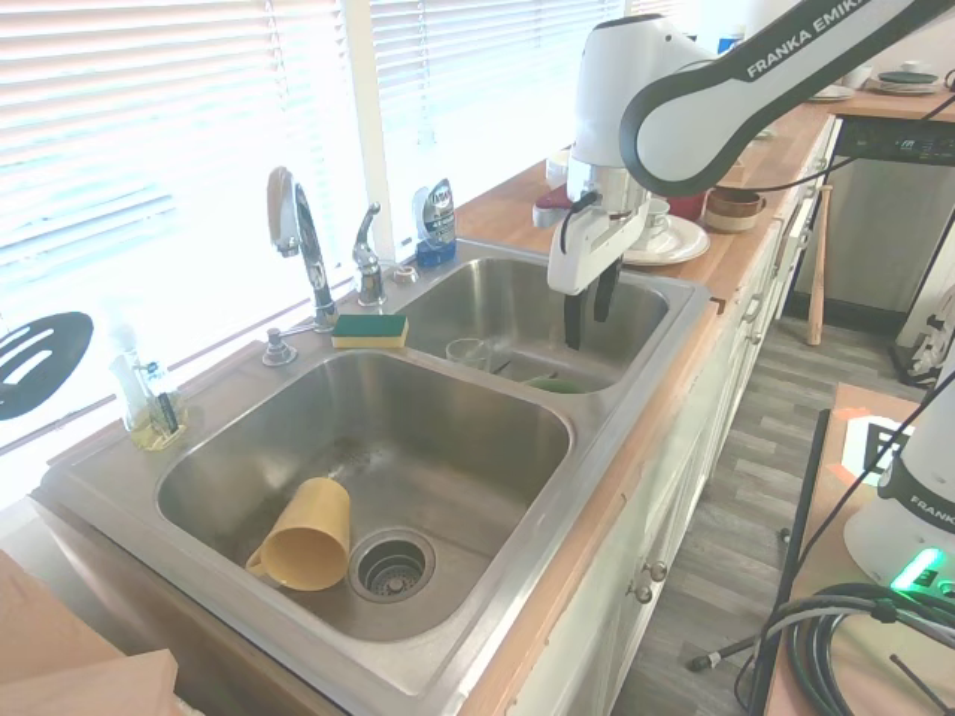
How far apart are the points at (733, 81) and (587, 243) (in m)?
0.20
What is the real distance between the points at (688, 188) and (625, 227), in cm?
19.6
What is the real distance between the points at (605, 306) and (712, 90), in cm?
34.8
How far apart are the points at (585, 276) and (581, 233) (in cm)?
5.6
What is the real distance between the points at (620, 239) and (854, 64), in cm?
29.9
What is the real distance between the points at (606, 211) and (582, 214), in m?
0.04
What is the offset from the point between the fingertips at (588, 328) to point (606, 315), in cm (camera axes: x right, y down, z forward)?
2.8, -1.9, 2.2
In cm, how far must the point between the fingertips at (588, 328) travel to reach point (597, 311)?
4.0
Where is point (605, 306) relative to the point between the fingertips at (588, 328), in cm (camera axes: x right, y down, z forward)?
2.5, -3.0, 1.7
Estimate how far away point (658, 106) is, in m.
0.48
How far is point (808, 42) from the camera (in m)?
0.43
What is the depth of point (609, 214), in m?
0.65
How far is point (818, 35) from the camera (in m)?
0.42
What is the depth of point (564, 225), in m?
0.59
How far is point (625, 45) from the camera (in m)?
0.55
